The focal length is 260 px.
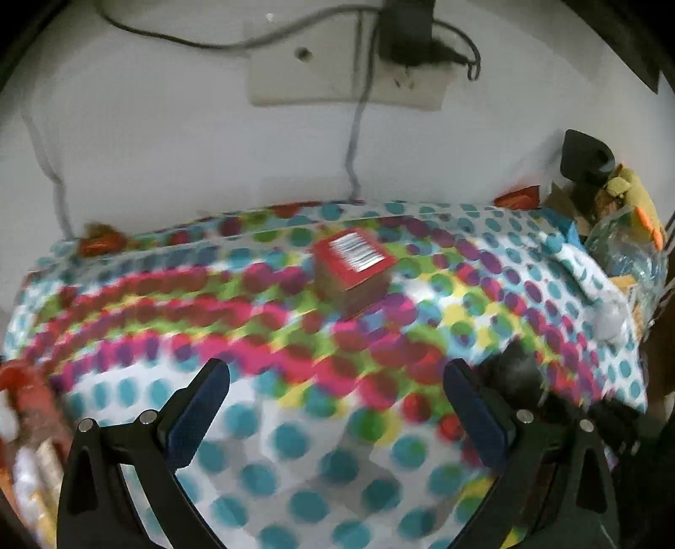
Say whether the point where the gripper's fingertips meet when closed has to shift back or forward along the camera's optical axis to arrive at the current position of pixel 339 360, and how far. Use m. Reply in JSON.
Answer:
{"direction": "forward", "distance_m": 0.046}

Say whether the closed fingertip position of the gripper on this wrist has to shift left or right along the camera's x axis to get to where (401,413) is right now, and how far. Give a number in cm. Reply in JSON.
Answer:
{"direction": "right", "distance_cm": 4.3}

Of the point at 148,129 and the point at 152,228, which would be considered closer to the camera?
the point at 148,129

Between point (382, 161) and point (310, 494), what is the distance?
289 mm

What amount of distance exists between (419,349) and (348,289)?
73mm

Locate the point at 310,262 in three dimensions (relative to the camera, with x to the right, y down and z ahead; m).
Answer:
(-0.023, -0.021, 0.224)

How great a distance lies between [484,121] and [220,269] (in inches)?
12.20

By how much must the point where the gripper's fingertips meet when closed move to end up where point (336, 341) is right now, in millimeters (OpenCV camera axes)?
(0, 5, 53)

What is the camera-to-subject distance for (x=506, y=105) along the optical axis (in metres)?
0.185

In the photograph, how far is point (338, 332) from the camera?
18.8 centimetres

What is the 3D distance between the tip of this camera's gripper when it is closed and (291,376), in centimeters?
5.4

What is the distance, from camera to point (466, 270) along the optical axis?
22.9 cm

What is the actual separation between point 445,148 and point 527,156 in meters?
0.137

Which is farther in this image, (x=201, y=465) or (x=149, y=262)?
(x=149, y=262)

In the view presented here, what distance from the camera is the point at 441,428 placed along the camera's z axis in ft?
0.485

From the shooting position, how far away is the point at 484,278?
22.6 cm

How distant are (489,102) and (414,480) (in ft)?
1.113

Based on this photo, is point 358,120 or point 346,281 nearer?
point 346,281

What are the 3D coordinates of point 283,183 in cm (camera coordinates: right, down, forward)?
(-5.3, -10.5, 24.5)

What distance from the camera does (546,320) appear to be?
7.83 inches

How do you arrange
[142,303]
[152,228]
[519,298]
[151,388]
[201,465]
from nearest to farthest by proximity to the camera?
[201,465] < [151,388] < [142,303] < [519,298] < [152,228]

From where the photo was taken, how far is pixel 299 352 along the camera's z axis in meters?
0.177

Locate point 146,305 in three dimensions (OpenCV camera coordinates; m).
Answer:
(-0.171, 0.016, 0.188)

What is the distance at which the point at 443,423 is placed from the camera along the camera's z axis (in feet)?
0.491

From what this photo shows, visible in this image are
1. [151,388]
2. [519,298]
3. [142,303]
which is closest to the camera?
[151,388]

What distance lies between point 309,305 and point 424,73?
22.5 cm

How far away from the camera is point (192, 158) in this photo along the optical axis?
0.198 meters
